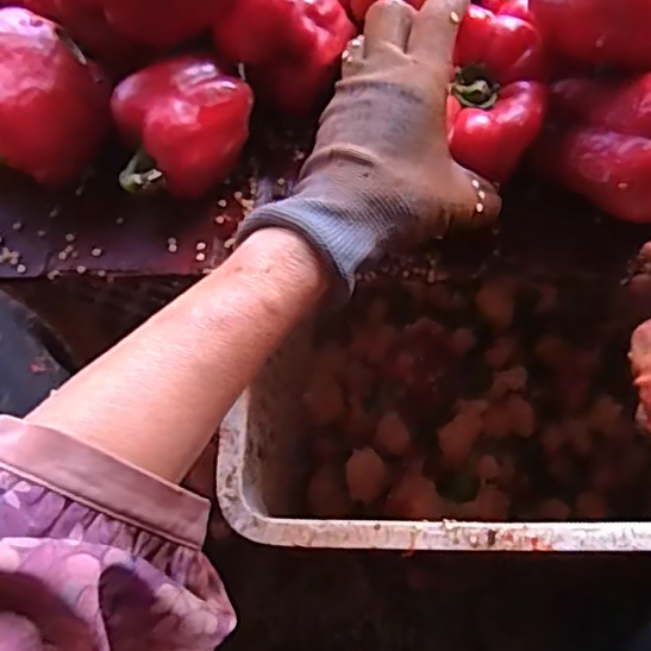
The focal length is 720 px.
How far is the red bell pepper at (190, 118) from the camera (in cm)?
40.9
